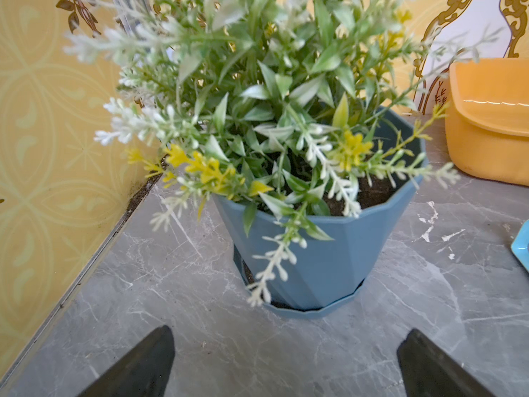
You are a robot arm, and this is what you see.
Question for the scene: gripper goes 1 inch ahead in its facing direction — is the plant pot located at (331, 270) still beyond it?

yes

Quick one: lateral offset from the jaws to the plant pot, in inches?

I'd say 1.1 inches right.

